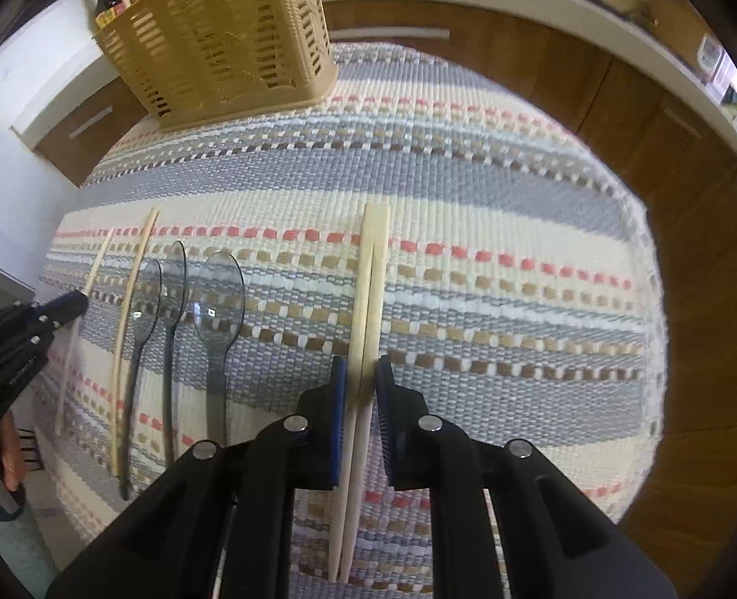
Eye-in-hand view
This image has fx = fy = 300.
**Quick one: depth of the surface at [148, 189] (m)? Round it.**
Approximately 0.19 m.

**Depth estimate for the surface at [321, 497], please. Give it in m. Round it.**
Approximately 0.12 m.

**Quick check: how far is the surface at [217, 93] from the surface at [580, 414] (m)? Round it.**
Approximately 0.33 m.

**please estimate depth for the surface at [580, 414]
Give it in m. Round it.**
Approximately 0.12 m.

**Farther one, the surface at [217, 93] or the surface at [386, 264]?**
The surface at [217, 93].

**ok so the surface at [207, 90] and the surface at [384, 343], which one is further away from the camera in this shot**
The surface at [207, 90].

